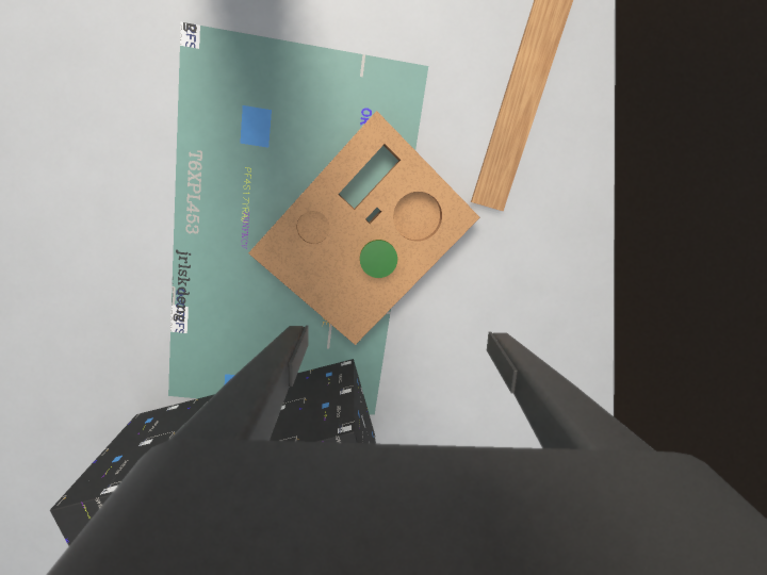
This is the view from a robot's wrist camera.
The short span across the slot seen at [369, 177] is 21 millimetres.
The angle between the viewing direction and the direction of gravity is 15°.
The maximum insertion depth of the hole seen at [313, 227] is 4 millimetres.
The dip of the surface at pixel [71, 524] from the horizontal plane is 0°.
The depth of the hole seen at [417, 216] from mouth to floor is 11 millimetres.
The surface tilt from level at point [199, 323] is 0°.
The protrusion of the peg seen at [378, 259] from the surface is 7 millimetres.
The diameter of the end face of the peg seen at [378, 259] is 37 millimetres.
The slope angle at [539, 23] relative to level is 0°.
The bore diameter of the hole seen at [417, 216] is 48 millimetres.
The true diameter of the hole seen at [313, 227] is 31 millimetres.
